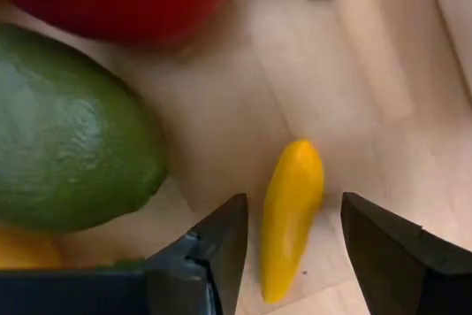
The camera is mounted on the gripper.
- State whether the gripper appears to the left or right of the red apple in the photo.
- Right
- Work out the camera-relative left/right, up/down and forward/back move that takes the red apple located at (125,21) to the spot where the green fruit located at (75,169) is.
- Left 1.0 cm, down 3.6 cm and back 0.4 cm
